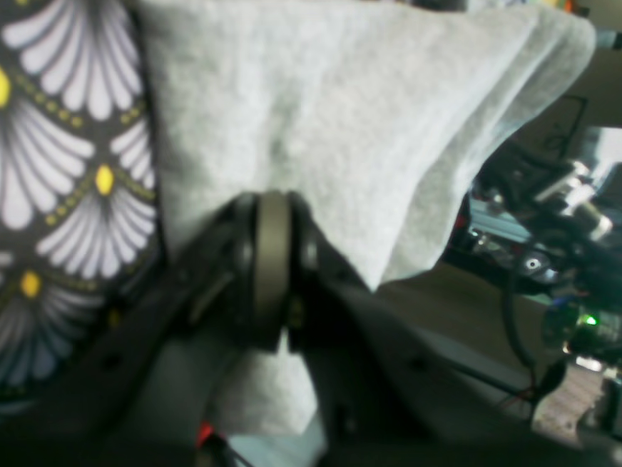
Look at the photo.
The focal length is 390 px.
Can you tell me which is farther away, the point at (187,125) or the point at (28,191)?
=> The more distant is the point at (187,125).
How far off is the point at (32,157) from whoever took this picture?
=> I'd estimate 7cm.
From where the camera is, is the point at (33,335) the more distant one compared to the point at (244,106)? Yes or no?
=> no
